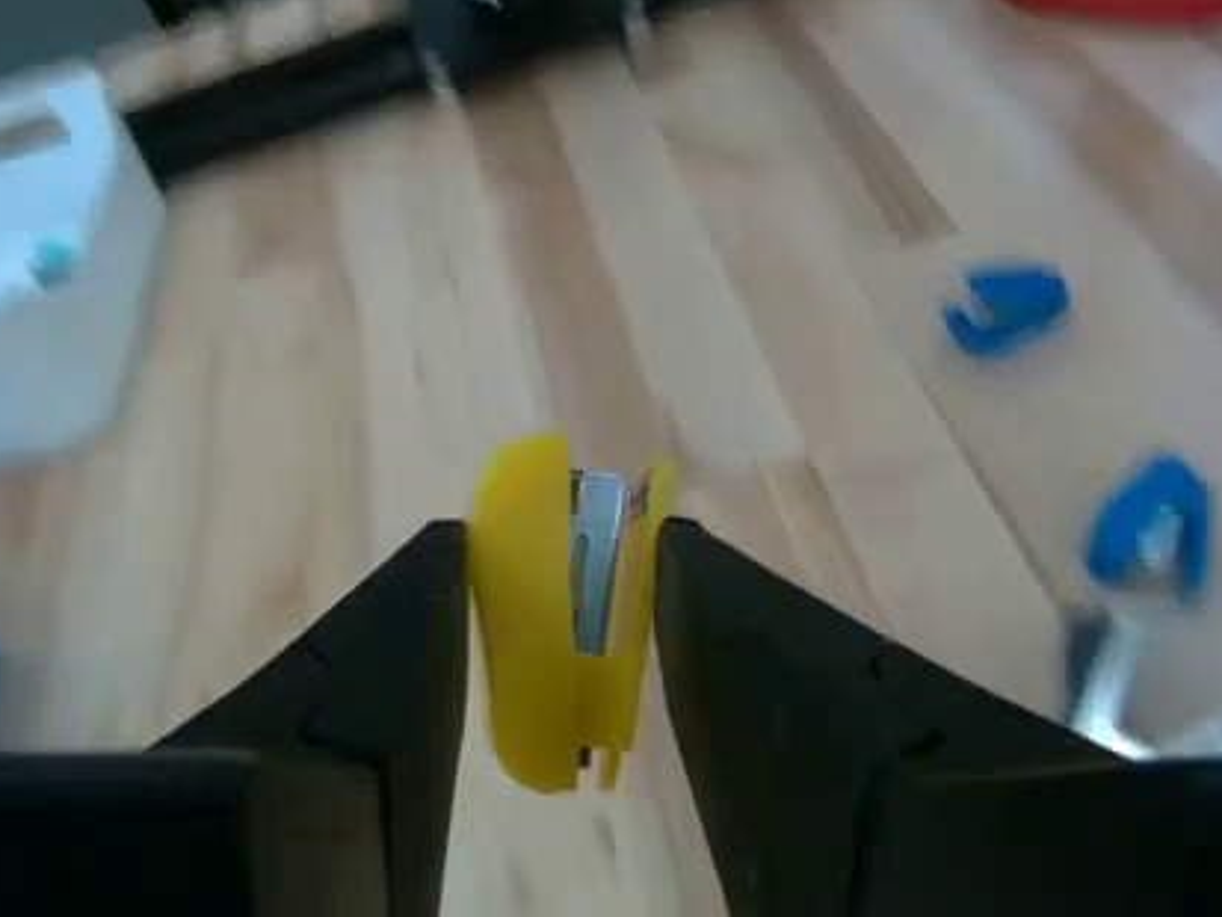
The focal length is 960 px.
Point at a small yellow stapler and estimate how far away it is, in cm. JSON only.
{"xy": [560, 613], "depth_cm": 10.2}
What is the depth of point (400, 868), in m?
0.064
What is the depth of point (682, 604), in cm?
9.4
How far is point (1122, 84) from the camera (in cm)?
38.8
